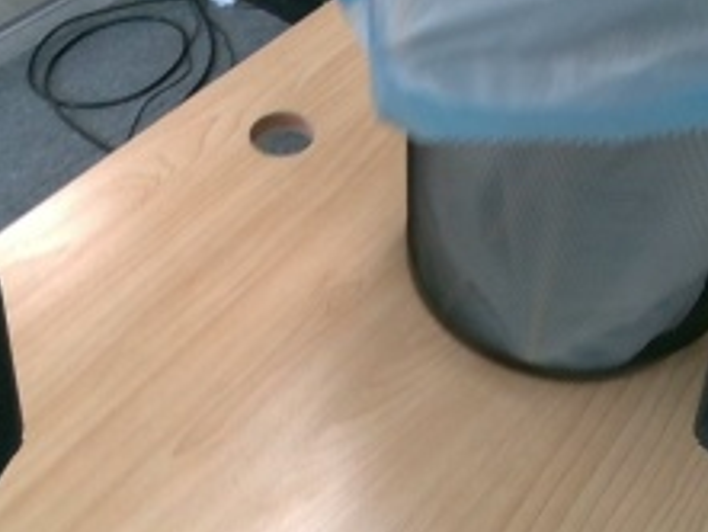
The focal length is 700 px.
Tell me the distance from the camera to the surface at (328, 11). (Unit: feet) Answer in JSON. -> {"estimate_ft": 2.1}
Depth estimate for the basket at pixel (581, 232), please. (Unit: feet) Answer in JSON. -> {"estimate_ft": 1.0}
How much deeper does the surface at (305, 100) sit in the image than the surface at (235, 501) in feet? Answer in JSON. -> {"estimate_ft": 0.6}
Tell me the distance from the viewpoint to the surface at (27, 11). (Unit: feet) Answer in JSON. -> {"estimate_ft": 6.0}
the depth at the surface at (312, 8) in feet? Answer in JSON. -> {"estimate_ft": 5.9}
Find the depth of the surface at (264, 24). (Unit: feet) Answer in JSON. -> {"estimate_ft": 5.8}
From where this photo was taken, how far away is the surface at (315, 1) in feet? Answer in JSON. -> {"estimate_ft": 5.9}
